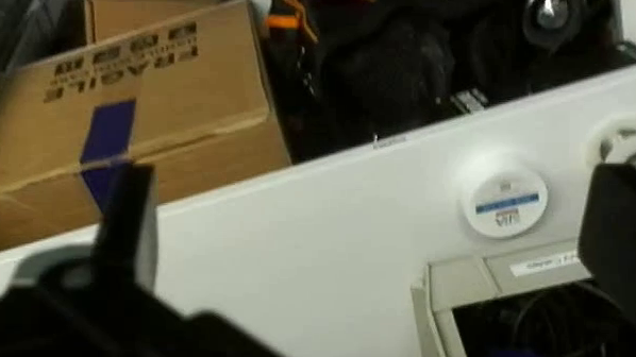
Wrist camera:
(1) From the camera, how far is the blue strip at x=107, y=131? If it isn't there, say "N/A".
Solution: 76.2 centimetres
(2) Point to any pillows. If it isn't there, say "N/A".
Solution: N/A
(3) Depth-wise, point x=229, y=288 or point x=26, y=153: which comes first?
Solution: point x=229, y=288
